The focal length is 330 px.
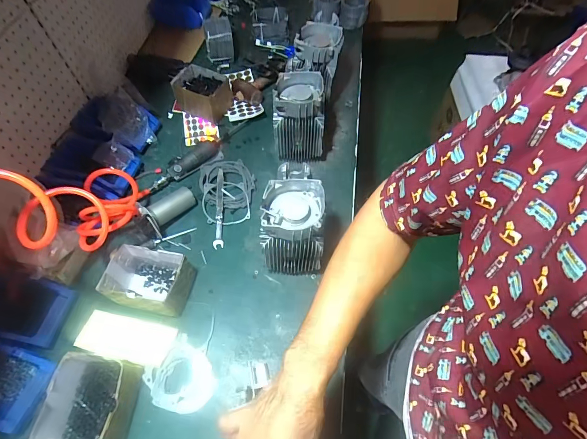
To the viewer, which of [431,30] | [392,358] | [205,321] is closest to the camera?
[392,358]

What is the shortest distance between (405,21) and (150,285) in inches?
88.75

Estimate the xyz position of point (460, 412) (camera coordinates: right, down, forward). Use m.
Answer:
(0.144, 0.167, 0.287)

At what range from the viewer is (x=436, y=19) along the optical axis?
7.112ft

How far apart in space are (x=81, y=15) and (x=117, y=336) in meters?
0.774

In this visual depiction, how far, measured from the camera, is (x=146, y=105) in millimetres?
900

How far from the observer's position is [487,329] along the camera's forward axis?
0.231 m

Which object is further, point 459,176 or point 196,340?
point 196,340

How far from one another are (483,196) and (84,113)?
94.1cm

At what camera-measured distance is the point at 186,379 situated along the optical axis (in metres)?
0.633

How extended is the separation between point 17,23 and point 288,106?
568 mm

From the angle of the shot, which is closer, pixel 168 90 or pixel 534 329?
pixel 534 329

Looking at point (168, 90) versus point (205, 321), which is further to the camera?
point (168, 90)

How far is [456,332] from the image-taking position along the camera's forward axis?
34.6cm

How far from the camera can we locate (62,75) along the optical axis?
0.803 meters

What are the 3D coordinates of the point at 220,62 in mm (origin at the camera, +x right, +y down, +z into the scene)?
(-234, -506, 1067)

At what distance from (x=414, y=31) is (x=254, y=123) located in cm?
188.5

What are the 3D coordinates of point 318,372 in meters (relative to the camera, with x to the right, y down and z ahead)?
(0.027, 0.171, 0.372)

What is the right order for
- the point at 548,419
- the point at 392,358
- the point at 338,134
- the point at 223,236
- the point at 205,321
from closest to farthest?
1. the point at 548,419
2. the point at 392,358
3. the point at 205,321
4. the point at 223,236
5. the point at 338,134

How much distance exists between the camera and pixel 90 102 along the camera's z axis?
869mm

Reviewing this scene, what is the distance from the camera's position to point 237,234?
0.796m

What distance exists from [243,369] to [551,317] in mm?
583

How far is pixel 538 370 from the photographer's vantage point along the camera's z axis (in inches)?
7.47
